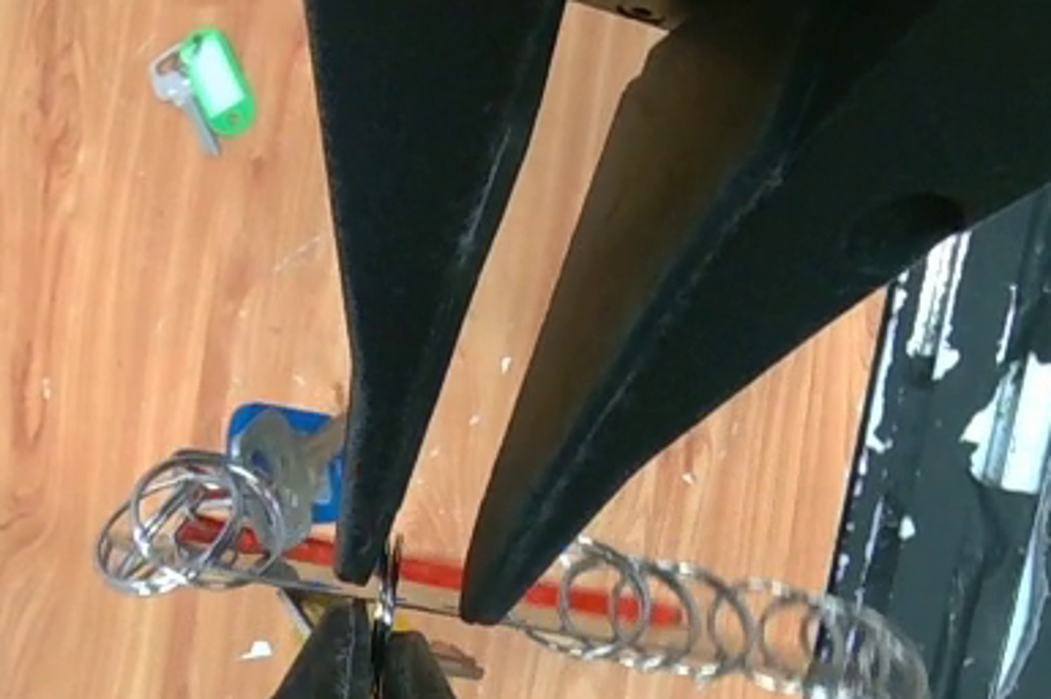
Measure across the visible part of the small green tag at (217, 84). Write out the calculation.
Real span: about 4.8 cm
Edges: (196, 34), (239, 135)
Span in the image = sqrt((239 - 196)^2 + (135 - 34)^2) = 110 px
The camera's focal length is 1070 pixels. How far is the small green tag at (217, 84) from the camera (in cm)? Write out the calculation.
Depth = focal length * real span / span in the image = 1070 * 4.8 / 110 = 46.7 cm
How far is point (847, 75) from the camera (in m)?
0.07
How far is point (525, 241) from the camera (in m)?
0.43
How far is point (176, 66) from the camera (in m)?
0.47
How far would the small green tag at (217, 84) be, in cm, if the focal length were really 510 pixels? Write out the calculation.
Depth = focal length * real span / span in the image = 510 * 4.8 / 110 = 22.3 cm
